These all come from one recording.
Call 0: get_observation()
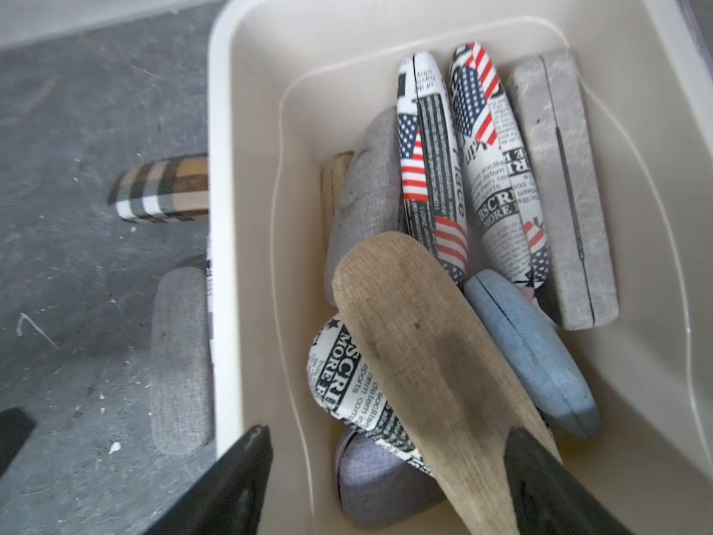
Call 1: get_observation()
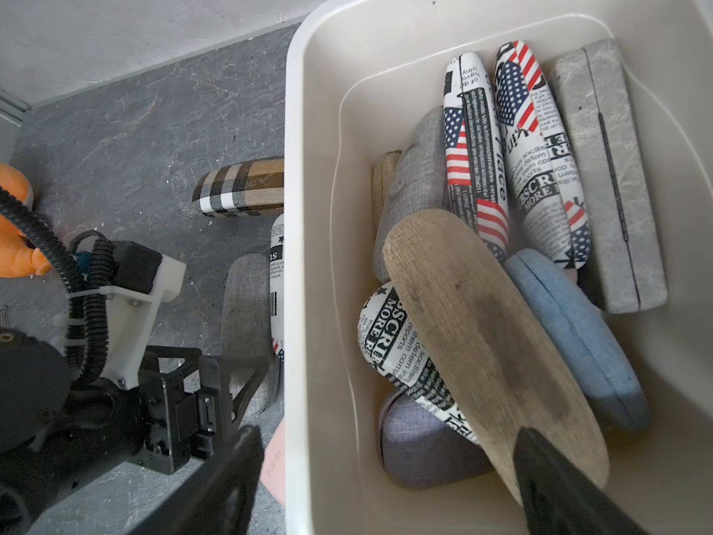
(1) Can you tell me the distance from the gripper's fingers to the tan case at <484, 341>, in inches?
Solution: 2.7 in.
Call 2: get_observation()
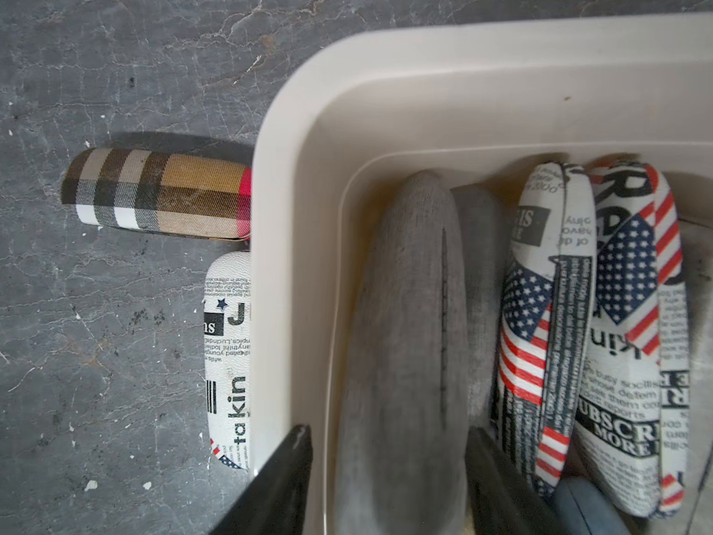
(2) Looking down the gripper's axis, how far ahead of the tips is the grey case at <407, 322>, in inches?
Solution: 1.3 in.
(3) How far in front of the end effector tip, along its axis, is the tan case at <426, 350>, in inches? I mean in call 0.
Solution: 1.8 in.
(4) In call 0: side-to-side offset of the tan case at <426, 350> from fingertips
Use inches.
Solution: 0.6 in to the right.
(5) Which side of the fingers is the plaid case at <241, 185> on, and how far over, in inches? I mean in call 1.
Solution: 7.2 in to the left.
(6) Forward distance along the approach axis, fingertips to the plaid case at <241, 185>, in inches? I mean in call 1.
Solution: 12.1 in.
